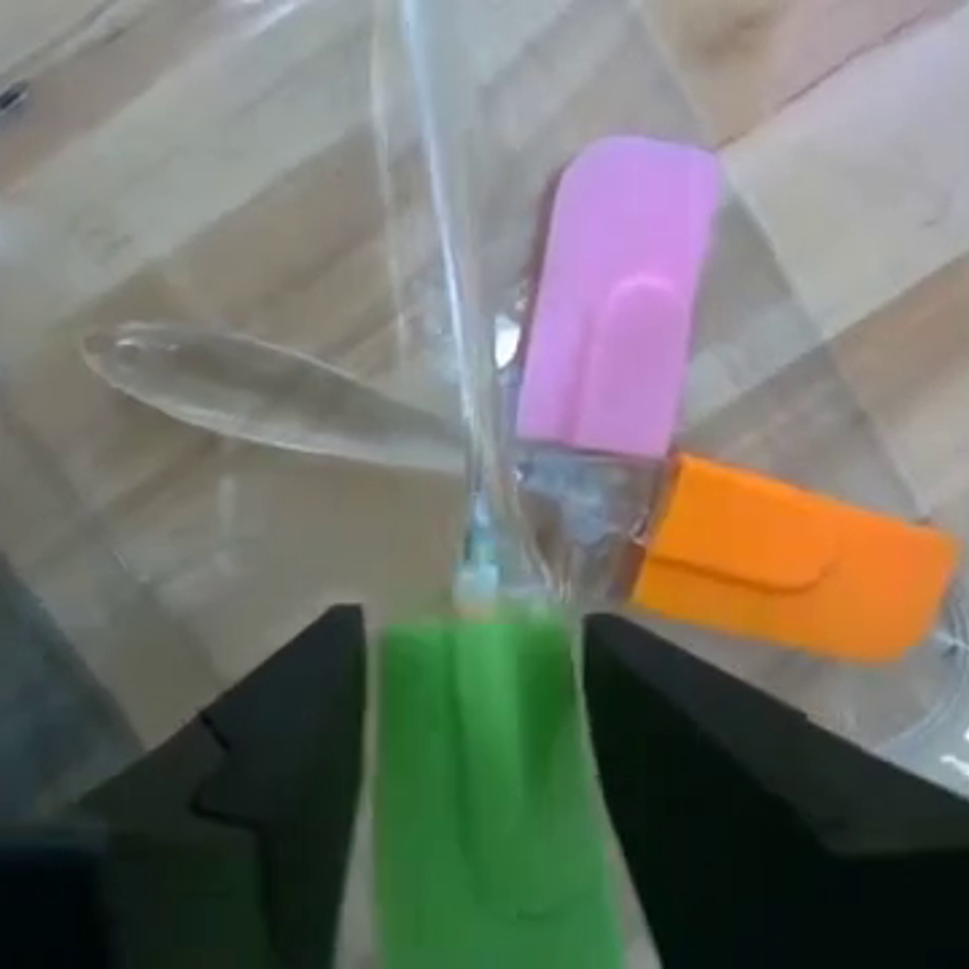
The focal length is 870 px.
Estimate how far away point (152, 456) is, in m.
0.179
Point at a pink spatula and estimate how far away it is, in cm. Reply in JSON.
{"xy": [617, 297], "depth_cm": 17.1}
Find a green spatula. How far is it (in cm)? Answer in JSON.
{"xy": [483, 768], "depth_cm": 10.2}
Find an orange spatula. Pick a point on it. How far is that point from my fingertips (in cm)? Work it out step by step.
Where the fingertips would meet: at (476, 644), depth ≈ 11.0 cm
Orange spatula: at (795, 550), depth ≈ 18.0 cm
Ahead = object depth - fingertip depth = 18.0 - 11.0 = 7.0 cm
Right of the fingertips ≈ 7.3 cm
Down from the fingertips ≈ -0.7 cm
Total distance = sqrt(ahead^2 + right^2 + down^2) = sqrt(7.0^2 + 7.3^2 + (-0.7)^2) = 10.1 cm
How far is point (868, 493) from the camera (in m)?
0.195
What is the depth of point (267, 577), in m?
0.189
